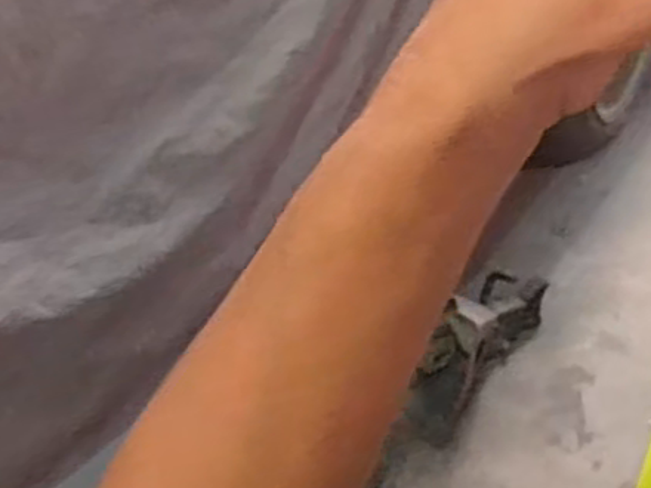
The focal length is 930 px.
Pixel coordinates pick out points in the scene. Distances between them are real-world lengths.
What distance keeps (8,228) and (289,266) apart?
447 millimetres

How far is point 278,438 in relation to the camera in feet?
0.860

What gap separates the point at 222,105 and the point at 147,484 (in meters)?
0.545

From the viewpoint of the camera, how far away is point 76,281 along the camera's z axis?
67.3 cm

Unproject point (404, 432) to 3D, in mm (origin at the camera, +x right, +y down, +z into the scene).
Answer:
(114, 273, 1332)

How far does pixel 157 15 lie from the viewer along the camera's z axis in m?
0.718

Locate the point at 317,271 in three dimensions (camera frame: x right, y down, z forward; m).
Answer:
(-0.002, 0.007, 0.243)

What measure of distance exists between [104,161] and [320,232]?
485 millimetres

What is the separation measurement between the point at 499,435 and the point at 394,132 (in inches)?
44.02

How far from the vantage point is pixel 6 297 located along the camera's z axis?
625mm

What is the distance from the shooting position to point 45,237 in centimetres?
66.4

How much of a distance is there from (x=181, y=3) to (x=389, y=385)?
20.79 inches

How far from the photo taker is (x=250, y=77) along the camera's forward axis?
2.665 feet

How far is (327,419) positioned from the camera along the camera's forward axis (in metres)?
0.269

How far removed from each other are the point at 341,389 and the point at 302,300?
1.43 inches

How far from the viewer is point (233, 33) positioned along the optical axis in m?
0.791

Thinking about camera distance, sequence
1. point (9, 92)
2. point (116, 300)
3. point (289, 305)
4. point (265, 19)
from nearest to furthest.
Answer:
point (289, 305), point (9, 92), point (116, 300), point (265, 19)

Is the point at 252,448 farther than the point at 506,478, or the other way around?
the point at 506,478

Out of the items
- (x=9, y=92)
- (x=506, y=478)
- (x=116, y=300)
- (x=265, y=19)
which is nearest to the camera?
(x=9, y=92)

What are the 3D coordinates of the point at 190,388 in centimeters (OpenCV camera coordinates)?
(-4.0, 4.3, 27.1)

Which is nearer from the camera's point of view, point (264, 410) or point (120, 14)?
point (264, 410)

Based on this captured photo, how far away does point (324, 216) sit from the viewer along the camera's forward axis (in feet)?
0.787
